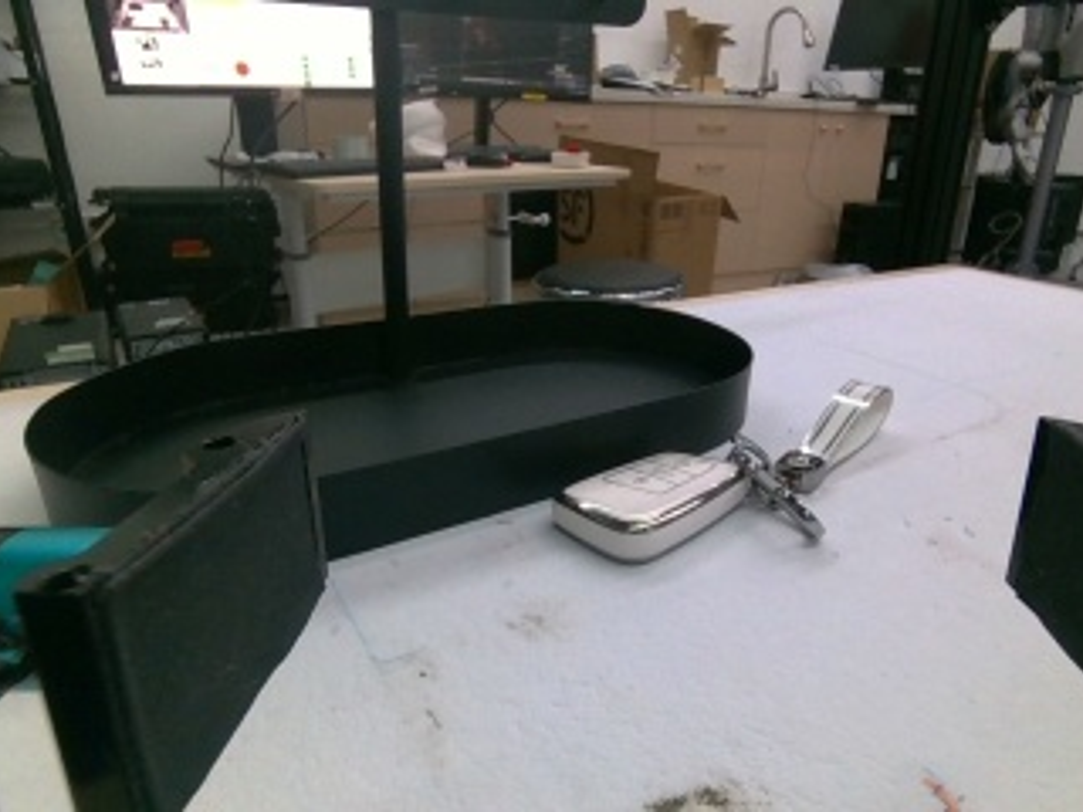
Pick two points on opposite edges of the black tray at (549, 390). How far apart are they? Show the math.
Actual span ≈ 25.5 cm
Edges: (40, 477), (745, 392)
Span in pixels = √((745 − 40)² + (477 − 392)²) = 710 px
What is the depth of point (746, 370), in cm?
32.5
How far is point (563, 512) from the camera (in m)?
0.25
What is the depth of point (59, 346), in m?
1.31
